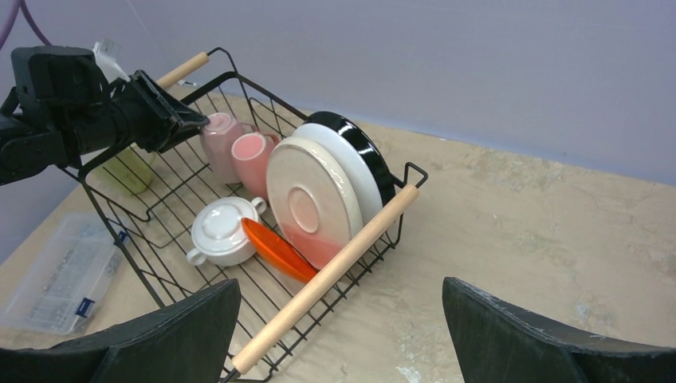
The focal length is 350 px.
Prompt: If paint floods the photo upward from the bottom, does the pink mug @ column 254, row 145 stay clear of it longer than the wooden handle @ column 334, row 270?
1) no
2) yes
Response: 2

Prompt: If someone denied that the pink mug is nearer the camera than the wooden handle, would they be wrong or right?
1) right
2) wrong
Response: 1

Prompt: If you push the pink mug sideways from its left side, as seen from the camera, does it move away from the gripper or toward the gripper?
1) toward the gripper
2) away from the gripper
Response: 1

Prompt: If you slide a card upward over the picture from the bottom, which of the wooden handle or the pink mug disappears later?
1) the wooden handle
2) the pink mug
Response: 2

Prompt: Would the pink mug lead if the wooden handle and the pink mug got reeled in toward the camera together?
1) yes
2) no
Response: 2

